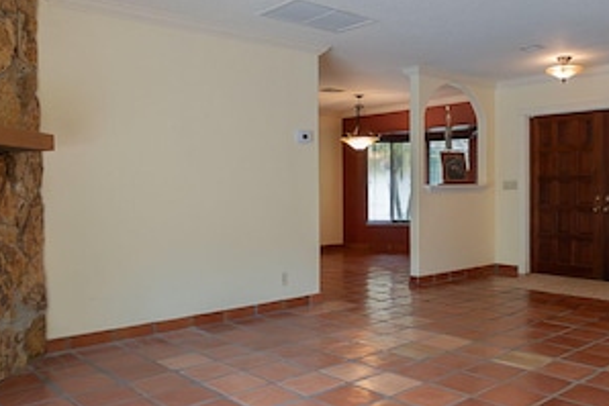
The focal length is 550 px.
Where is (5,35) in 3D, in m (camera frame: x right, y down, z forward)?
(-1.83, -1.05, 3.64)

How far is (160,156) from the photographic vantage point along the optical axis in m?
4.53

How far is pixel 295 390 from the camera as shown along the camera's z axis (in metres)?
3.18

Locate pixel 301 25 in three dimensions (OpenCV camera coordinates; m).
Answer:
(0.00, -1.48, 4.58)

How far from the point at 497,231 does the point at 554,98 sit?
1881 mm

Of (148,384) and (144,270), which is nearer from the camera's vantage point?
(148,384)

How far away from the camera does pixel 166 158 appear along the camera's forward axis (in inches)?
180

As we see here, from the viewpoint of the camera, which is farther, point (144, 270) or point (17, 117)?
point (144, 270)

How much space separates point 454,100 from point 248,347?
543 centimetres

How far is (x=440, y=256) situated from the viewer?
6532mm

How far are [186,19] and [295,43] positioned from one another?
1083 mm

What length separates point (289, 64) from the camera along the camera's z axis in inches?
207

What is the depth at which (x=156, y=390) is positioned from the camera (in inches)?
129

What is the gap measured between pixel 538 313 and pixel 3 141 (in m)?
4.30

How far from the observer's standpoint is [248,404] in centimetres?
301

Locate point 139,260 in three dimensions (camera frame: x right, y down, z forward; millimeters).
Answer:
(-1236, 436, 4445)

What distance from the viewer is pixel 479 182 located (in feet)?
22.9

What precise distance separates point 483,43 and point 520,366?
3033 millimetres

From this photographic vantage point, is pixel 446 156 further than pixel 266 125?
Yes

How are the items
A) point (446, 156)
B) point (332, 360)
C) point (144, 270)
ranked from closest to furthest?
point (332, 360) < point (144, 270) < point (446, 156)

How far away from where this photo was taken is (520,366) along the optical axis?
3.41 meters

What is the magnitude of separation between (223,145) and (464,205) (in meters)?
3.40

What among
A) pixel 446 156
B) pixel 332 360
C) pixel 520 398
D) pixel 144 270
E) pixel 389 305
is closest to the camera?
pixel 520 398
